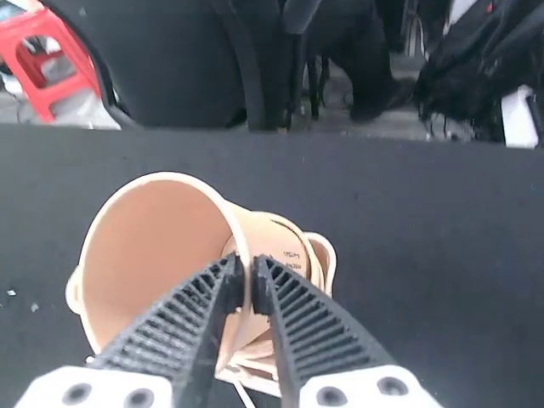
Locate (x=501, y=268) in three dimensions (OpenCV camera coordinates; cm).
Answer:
(20.2, 6.0, 33.3)

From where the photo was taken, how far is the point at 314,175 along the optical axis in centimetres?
41.3

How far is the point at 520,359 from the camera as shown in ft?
0.977

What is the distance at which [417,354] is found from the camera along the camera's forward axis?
31.2 centimetres

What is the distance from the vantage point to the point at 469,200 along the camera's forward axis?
0.369 m

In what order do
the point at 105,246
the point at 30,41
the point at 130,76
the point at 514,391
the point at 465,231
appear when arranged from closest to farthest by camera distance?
the point at 105,246 → the point at 514,391 → the point at 465,231 → the point at 130,76 → the point at 30,41

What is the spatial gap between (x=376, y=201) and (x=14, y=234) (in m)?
0.411

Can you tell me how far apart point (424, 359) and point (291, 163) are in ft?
0.742

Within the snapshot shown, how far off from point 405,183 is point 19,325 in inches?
16.20

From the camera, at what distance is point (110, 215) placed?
0.581ft

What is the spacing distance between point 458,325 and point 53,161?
49.3 centimetres

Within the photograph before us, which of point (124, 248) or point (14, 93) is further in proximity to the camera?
point (14, 93)

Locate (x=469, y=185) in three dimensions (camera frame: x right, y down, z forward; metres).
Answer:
(0.196, -0.013, 0.376)

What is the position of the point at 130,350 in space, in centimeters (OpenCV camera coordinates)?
(-3.0, 3.4, 8.6)

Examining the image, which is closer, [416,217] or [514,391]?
[514,391]

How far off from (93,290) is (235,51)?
1.956ft

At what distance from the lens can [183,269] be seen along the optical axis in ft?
0.675

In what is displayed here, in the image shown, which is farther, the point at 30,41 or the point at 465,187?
the point at 30,41

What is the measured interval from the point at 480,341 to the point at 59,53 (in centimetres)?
181.2

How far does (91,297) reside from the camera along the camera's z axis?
0.171 metres

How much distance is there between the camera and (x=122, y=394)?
0.242ft

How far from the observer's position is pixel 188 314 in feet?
0.326

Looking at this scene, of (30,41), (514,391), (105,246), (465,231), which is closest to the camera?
(105,246)
